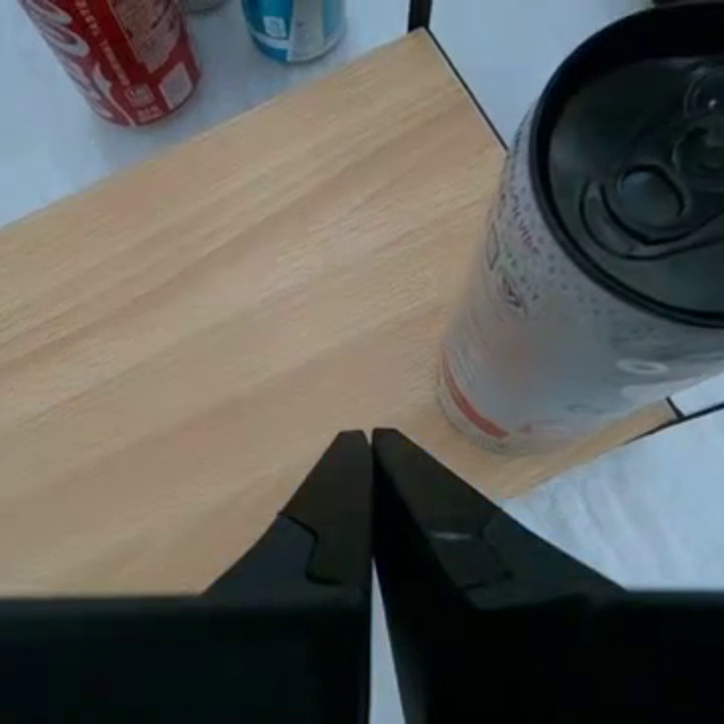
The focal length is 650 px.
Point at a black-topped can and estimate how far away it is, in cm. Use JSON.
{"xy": [704, 204], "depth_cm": 10.3}
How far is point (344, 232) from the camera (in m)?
0.27
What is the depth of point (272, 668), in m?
0.04
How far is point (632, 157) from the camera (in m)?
0.11
